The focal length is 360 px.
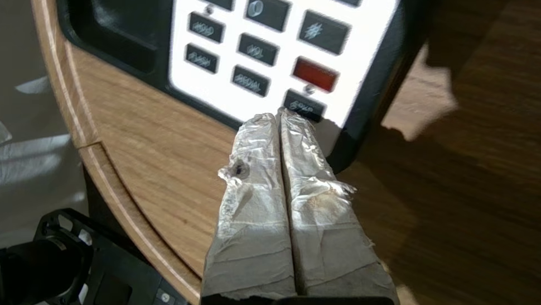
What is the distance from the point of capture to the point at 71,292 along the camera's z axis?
509mm

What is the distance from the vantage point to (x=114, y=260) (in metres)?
0.500

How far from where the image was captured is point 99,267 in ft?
1.675

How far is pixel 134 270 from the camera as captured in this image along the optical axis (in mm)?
492

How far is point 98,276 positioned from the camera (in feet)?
1.673

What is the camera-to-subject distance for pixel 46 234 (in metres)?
0.510

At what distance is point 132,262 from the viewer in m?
0.494
